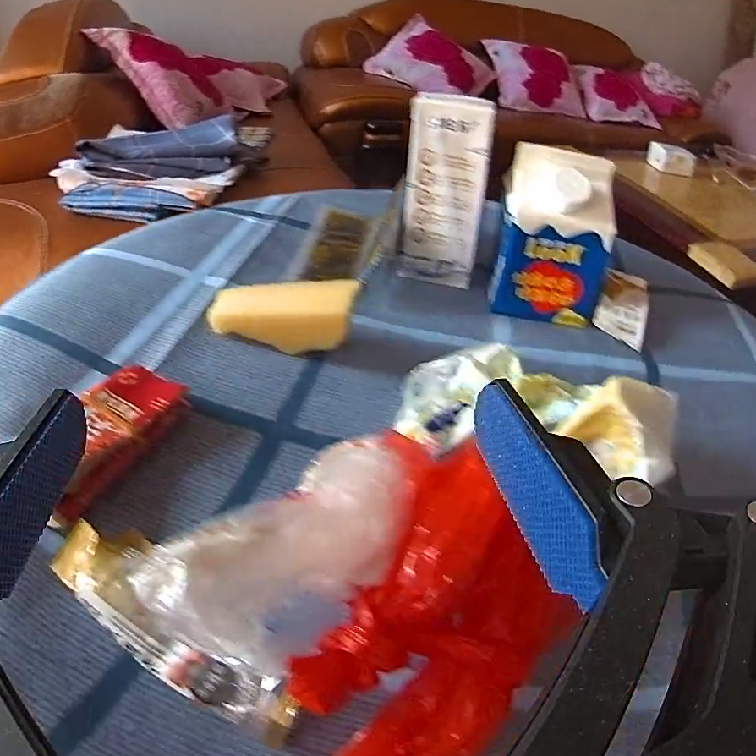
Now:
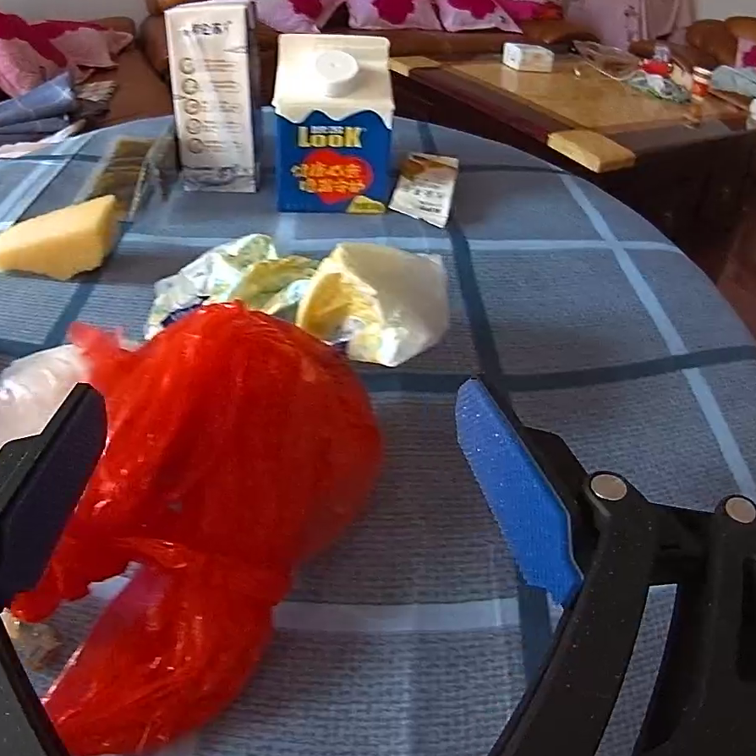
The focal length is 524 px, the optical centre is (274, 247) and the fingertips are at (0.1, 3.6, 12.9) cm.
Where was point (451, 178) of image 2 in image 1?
[644, 301]
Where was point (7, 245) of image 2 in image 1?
[231, 308]
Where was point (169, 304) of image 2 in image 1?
[428, 406]
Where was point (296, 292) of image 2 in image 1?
[556, 412]
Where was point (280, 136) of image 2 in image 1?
[509, 243]
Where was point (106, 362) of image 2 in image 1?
[419, 471]
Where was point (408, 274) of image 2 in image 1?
[660, 410]
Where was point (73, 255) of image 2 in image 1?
[311, 334]
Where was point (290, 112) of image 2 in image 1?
[524, 223]
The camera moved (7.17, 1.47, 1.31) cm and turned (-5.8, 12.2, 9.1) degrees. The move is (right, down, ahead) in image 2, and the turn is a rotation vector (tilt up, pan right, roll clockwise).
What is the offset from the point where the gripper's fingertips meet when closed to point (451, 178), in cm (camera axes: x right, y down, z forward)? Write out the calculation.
Match in image 1: (644, 301)
Lens distortion: too large to triangulate
Estimated depth ~ 32.6 cm
Right of the camera ~ 11.5 cm
Down from the camera ~ -4.5 cm
Offset = (right, down, depth) - fingertips = (11.5, -4.5, 32.6) - (0.1, 3.6, 12.9) = (11.4, -8.1, 19.7) cm
Between the fingers? no
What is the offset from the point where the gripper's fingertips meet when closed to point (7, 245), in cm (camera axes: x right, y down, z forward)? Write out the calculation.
Match in image 1: (231, 308)
Lens distortion: too large to triangulate
Estimated depth ~ 27.4 cm
Right of the camera ~ -15.4 cm
Down from the camera ~ -0.1 cm
Offset = (right, down, depth) - fingertips = (-15.4, -0.1, 27.4) - (0.1, 3.6, 12.9) = (-15.5, -3.7, 14.5) cm
Between the fingers? no
